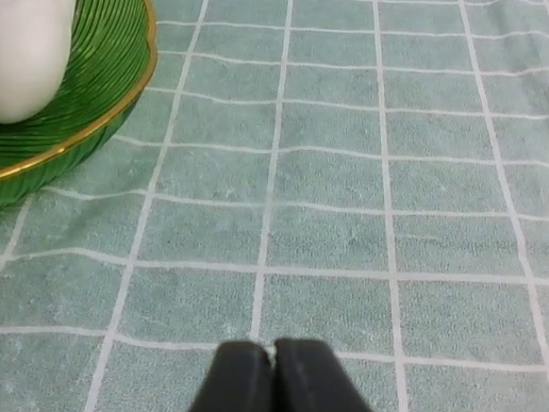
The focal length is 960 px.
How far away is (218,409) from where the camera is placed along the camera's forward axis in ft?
0.319

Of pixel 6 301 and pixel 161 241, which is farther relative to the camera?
pixel 161 241

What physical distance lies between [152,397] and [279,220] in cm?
9.9

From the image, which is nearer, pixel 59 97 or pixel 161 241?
pixel 161 241

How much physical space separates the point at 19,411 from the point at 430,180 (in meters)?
0.192

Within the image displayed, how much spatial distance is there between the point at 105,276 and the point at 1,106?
105 mm

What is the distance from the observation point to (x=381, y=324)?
33.5cm

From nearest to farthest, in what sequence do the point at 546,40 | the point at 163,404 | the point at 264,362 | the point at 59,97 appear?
1. the point at 264,362
2. the point at 163,404
3. the point at 59,97
4. the point at 546,40

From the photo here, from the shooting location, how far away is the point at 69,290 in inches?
13.36

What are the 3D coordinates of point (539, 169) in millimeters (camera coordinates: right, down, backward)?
(112, -15, -412)

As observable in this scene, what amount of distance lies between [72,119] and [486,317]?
0.648 feet

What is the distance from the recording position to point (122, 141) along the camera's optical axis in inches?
16.59

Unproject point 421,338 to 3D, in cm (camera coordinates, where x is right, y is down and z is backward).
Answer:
(5.0, 4.4, -32.9)

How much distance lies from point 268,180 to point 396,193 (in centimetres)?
5.3

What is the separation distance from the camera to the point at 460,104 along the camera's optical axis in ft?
1.494

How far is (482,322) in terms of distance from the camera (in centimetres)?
33.7

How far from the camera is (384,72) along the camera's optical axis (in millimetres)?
477

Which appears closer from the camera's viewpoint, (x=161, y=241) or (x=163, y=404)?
(x=163, y=404)

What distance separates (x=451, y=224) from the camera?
0.379 metres

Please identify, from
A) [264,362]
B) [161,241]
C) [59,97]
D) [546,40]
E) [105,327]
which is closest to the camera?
[264,362]

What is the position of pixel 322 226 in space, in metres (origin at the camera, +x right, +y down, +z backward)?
(0.019, 0.008, -0.377)

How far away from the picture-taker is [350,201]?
15.40 inches

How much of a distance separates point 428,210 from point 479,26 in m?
0.175
